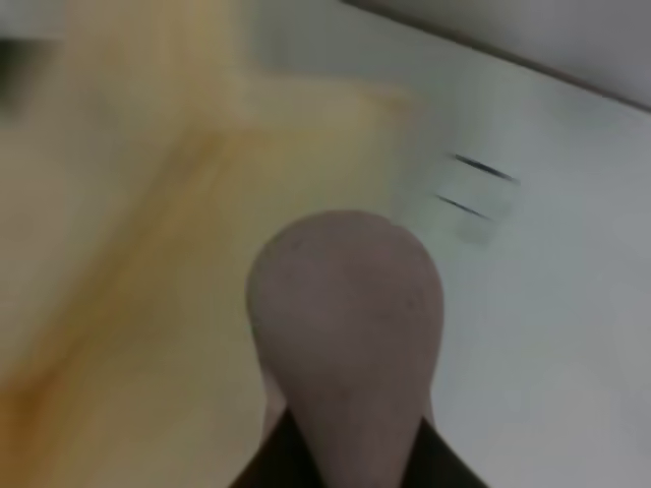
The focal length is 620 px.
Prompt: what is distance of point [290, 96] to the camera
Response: 444mm

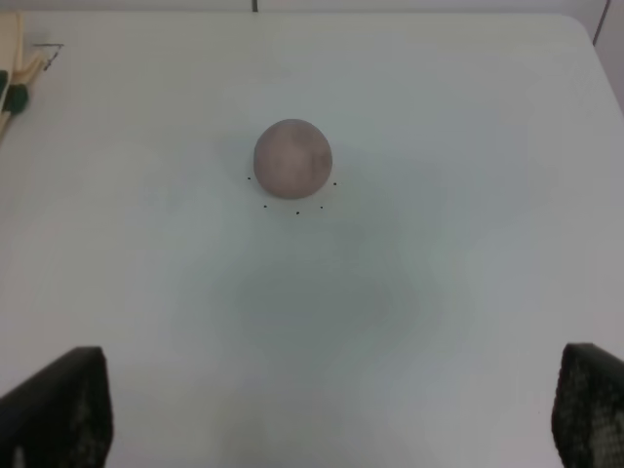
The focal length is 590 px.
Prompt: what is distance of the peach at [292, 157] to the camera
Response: 477mm

